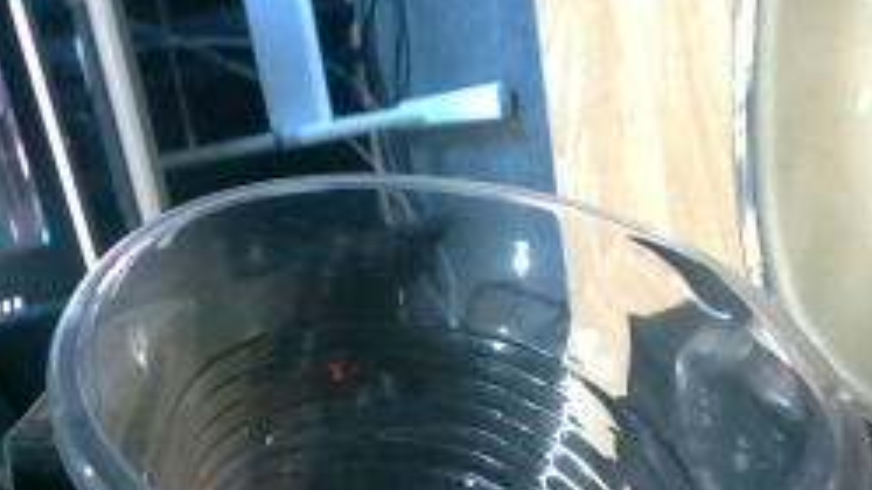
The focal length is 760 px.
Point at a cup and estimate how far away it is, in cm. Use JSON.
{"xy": [464, 446], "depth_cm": 14.5}
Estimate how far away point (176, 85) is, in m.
1.860
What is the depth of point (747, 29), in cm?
15.1
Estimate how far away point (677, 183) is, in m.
0.353
